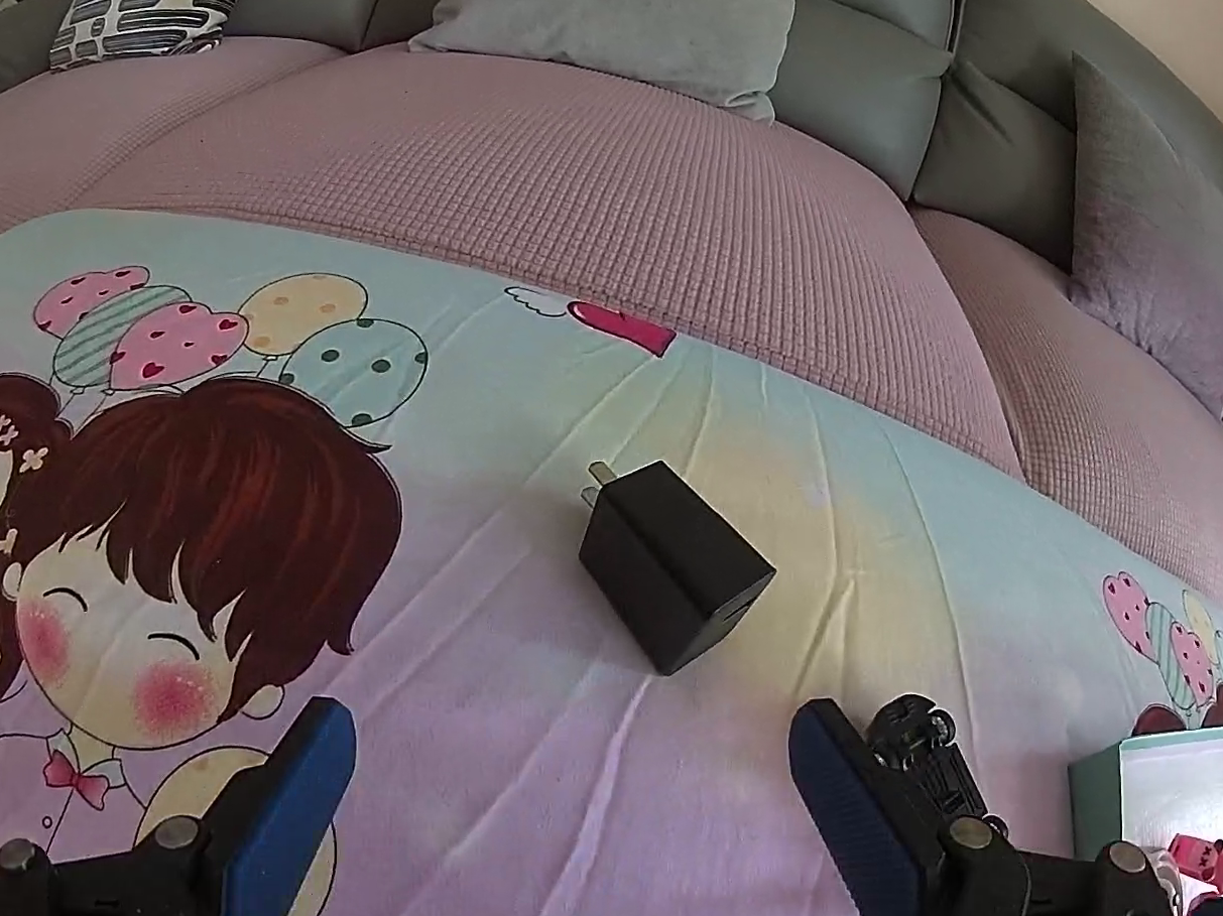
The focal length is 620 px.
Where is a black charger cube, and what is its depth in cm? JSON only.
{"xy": [675, 580], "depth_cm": 16.7}
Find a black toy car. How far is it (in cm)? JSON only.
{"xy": [927, 755], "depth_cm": 16.7}
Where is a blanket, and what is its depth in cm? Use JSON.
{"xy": [531, 906], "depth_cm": 14.6}
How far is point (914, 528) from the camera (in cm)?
24.3
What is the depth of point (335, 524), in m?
0.192
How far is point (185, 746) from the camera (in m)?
0.148
